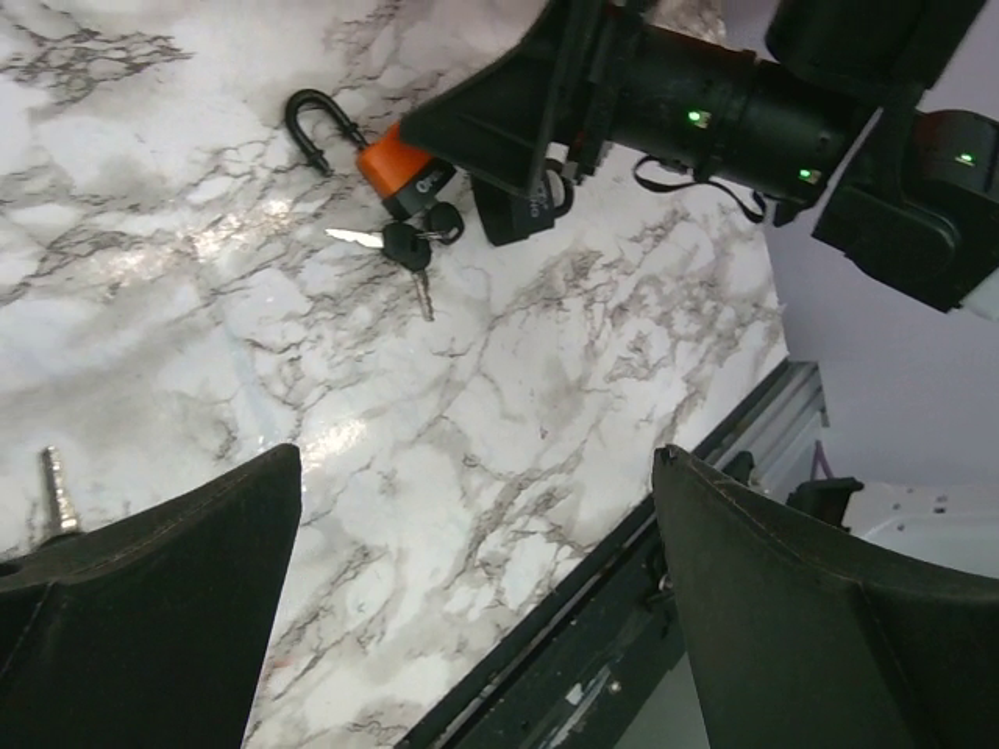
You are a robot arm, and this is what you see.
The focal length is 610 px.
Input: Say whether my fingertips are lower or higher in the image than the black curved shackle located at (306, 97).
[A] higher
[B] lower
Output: [B] lower
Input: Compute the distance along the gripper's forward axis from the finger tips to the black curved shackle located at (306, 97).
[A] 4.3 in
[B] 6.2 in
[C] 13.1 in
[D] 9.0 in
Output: [D] 9.0 in
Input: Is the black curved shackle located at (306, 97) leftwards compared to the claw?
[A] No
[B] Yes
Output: [B] Yes
